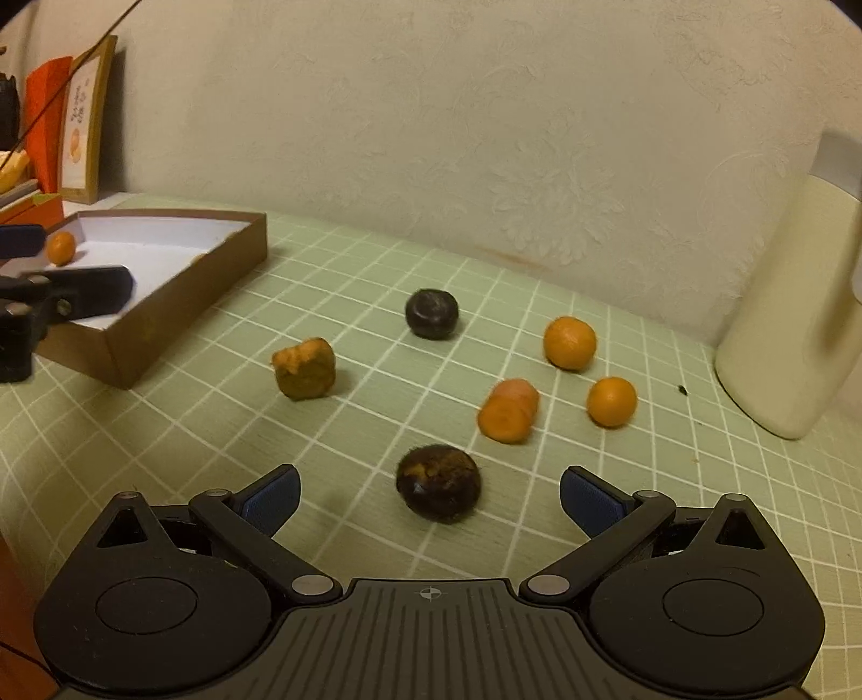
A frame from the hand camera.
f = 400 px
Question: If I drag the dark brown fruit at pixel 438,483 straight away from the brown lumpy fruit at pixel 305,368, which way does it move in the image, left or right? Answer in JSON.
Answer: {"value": "right"}

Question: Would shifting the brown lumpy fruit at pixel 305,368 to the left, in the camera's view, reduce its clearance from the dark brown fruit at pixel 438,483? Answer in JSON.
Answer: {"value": "no"}

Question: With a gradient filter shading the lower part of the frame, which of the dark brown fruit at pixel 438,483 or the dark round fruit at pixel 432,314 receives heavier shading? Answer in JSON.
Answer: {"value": "the dark brown fruit"}

